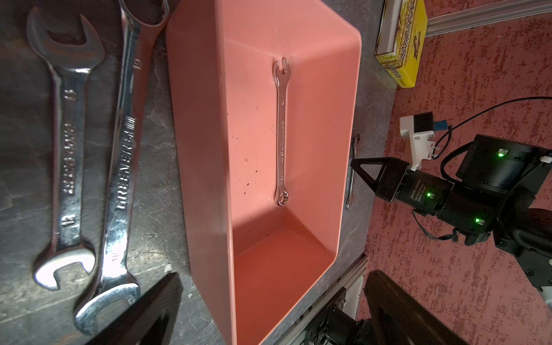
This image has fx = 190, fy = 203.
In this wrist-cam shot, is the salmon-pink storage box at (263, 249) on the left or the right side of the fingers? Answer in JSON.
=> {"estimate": "left"}
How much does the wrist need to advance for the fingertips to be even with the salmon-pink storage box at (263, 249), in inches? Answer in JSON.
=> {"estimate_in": 4.7}
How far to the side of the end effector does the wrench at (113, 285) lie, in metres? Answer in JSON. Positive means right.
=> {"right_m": -0.118}
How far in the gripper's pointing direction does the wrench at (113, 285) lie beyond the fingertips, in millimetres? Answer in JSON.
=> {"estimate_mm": 29}
